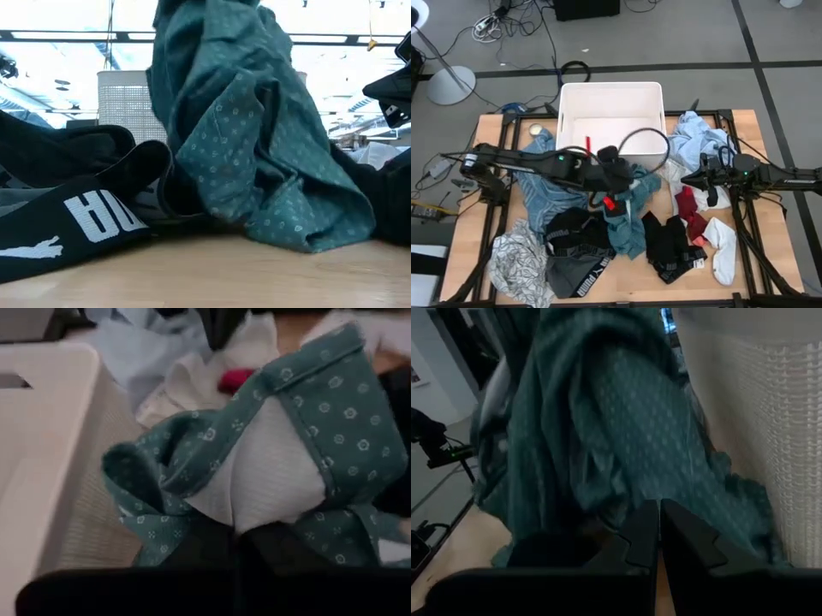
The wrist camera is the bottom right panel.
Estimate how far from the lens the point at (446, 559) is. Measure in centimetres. 41.1
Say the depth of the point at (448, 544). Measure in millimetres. 443
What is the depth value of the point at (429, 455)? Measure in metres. 0.821
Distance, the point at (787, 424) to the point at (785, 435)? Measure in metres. 0.010
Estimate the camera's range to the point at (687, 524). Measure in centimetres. 8.1
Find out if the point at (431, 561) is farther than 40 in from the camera No
